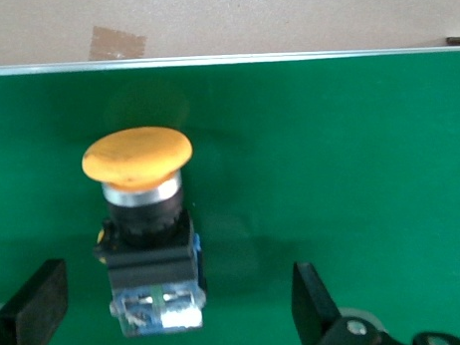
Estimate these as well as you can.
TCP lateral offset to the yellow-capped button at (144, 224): left 1.3 cm
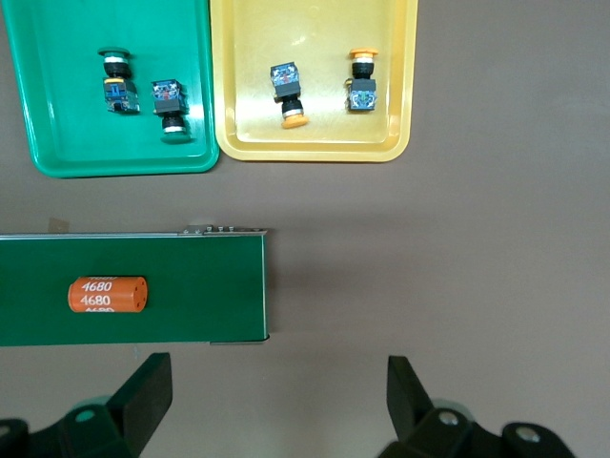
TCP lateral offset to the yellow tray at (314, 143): right 2.4 cm
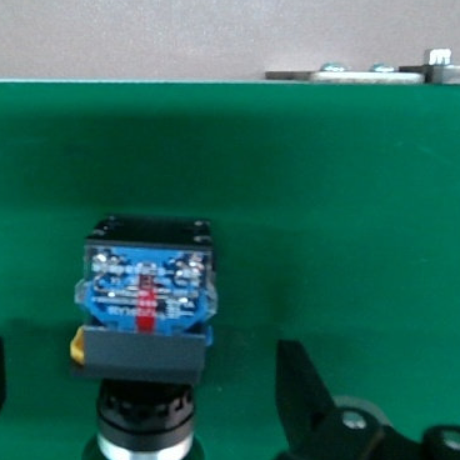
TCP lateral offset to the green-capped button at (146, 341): right 0.3 cm
